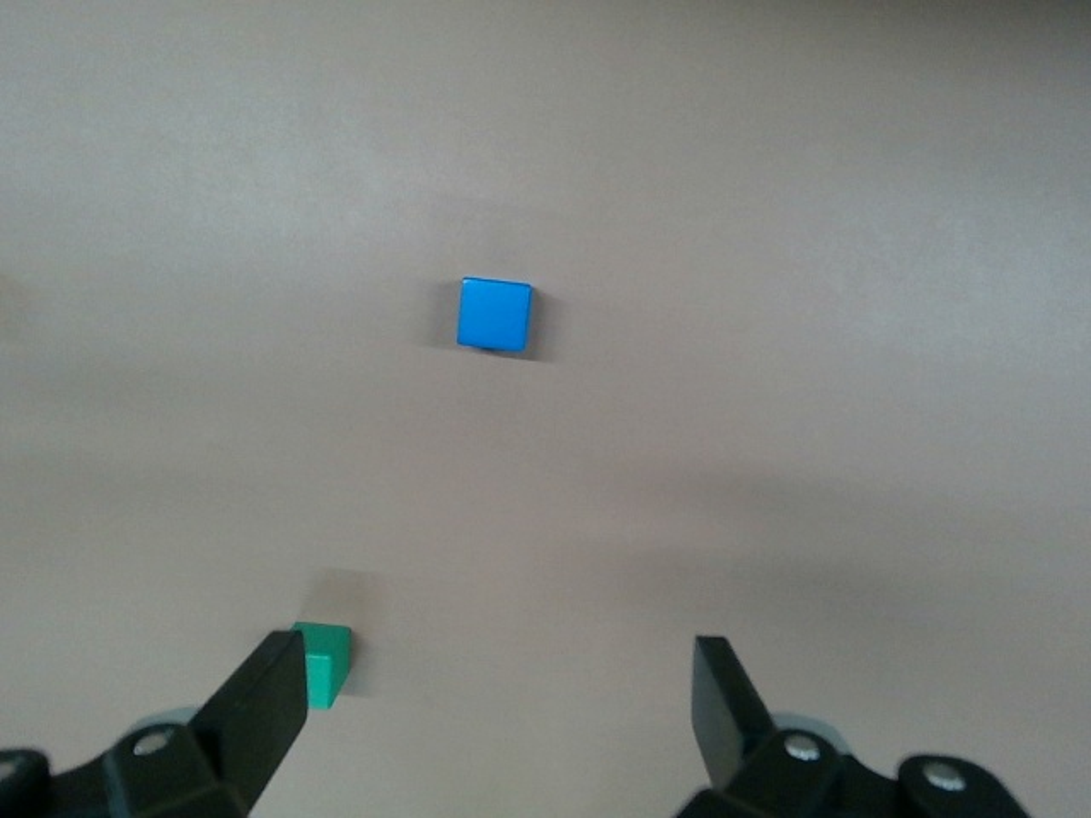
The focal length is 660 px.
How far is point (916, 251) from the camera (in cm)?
52.2
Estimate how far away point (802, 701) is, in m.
0.590
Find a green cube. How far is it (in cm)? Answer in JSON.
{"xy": [328, 643], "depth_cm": 55.3}
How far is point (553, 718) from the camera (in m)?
0.594
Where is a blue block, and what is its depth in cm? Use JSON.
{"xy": [495, 311], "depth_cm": 48.3}
